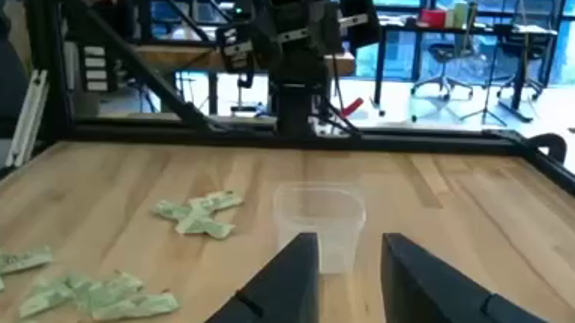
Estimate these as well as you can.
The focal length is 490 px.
Is the surface at (42, 296) set back farther from the camera than the surface at (535, 27)?
Options: Yes | No
-> No
I want to know how far the surface at (542, 290) is from the camera.
Options: 40.9 centimeters | 57.5 centimeters
-> 40.9 centimeters
whats closer to the camera the surface at (446, 75) or the surface at (179, 134)
Options: the surface at (179, 134) | the surface at (446, 75)
-> the surface at (179, 134)
what is distance of the surface at (87, 149) to the camera
Options: 37.1 centimeters | 73.2 centimeters
-> 73.2 centimeters
Would you say the surface at (44, 191) sits under 87 centimeters away from the camera?
Options: Yes | No
-> Yes
